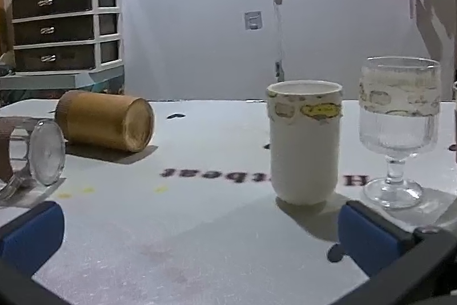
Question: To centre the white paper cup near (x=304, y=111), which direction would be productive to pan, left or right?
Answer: Right.

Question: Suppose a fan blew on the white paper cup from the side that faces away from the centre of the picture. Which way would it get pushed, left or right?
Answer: Left.

